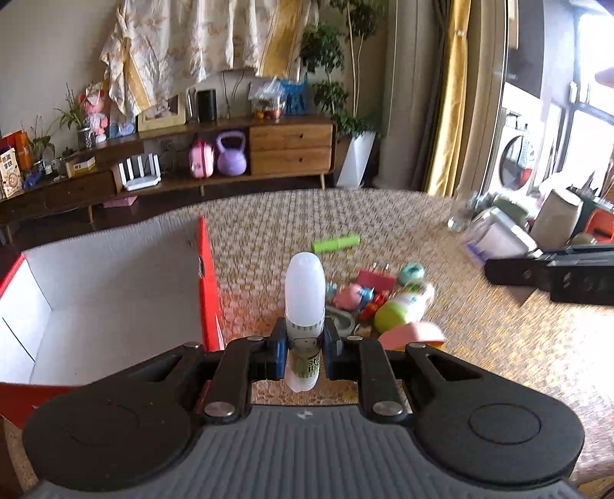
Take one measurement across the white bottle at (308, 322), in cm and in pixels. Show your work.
Real span ≈ 1.6 cm
Edge pixels: (286, 322), (323, 322)
Span in pixels = 323 - 286 = 37 px
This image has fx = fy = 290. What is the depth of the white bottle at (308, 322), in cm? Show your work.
Depth = focal length * real span / span in pixels = 290 * 1.6 / 37 = 12.5 cm
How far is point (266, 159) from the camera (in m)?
1.599
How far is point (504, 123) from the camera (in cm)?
139.2
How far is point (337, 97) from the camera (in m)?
1.605
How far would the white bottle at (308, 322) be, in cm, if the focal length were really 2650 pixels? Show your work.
Depth = focal length * real span / span in pixels = 2650 * 1.6 / 37 = 114.6 cm
